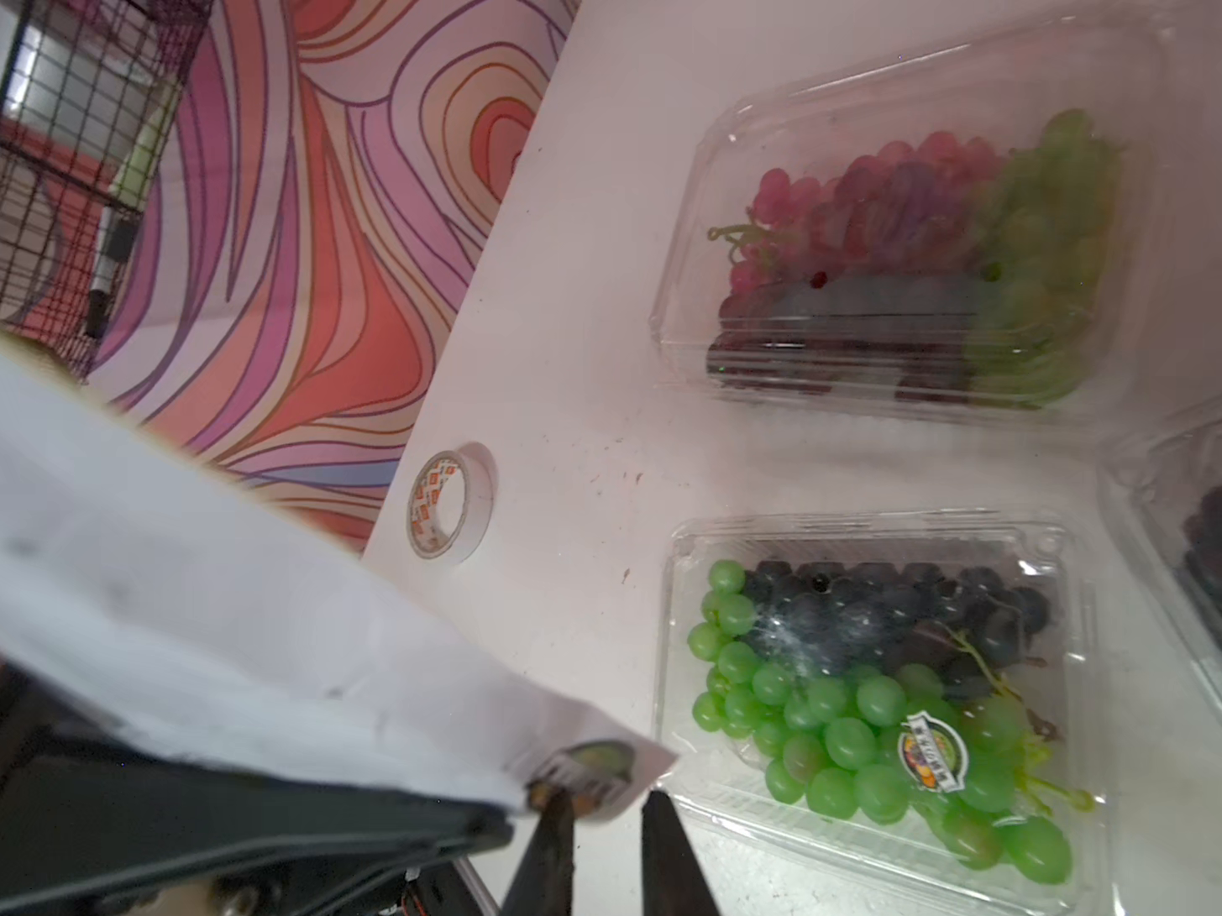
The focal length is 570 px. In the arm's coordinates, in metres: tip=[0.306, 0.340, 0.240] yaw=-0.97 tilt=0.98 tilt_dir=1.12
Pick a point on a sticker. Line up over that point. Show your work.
Sticker: at (932, 743)
Going straight down, the gripper lands at: (867, 767)
Offset right in the picture ≈ 0.026 m
Offset up in the picture ≈ 0.009 m
Picture right, in the arm's axes = (cos(yaw), sin(yaw)) = (cos(-0.97), sin(-0.97)) = (0.565, -0.825)
Picture up, in the arm's axes = (-sin(yaw), cos(yaw)) = (0.825, 0.565)
Move = offset right · picture right + offset up · picture up = 0.026 · (0.565, -0.825) + 0.009 · (0.825, 0.565) = (0.022, -0.016) m
Goal = tip + move = (0.306, 0.340) + (0.022, -0.016) = (0.328, 0.324) m
Distance to move = √(0.022² + (-0.016)²) = 0.027 m
Lined up already (within 0.02 m)? 0.027 ≥ 0.02, so no
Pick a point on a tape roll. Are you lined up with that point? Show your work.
Tape roll: at (450, 498)
Going straight down, the gripper lands at: (867, 767)
Offset right in the picture ≈ -0.338 m
Offset up in the picture ≈ 0.188 m
Picture right, in the arm's axes = (cos(yaw), sin(yaw)) = (cos(-0.97), sin(-0.97)) = (0.565, -0.825)
Picture up, in the arm's axes = (-sin(yaw), cos(yaw)) = (0.825, 0.565)
Move = offset right · picture right + offset up · picture up = -0.338 · (0.565, -0.825) + 0.188 · (0.825, 0.565) = (-0.036, 0.385) m
Goal = tip + move = (0.306, 0.340) + (-0.036, 0.385) = (0.270, 0.725) m
Distance to move = √((-0.036)² + 0.385²) = 0.387 m
Lined up (within 0.02 m)? 0.387 ≥ 0.02, so no
